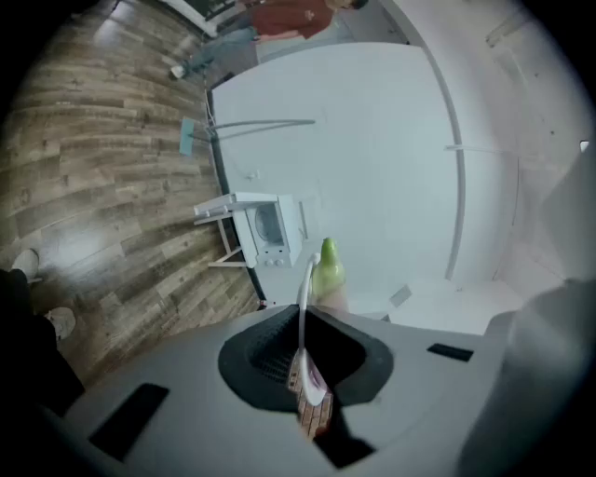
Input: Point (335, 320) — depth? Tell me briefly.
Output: Approximately 0.082 meters.
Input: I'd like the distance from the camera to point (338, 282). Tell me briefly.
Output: I'd estimate 0.107 meters.
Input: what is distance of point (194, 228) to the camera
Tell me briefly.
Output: Around 0.885 meters.
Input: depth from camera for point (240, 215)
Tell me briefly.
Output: Point (240, 215) sits about 0.798 meters away.
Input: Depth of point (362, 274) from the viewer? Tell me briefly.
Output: 1.182 meters, roughly.
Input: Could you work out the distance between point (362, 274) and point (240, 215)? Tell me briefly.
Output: About 1.100 meters apart.
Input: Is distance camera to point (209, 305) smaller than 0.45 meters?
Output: No.
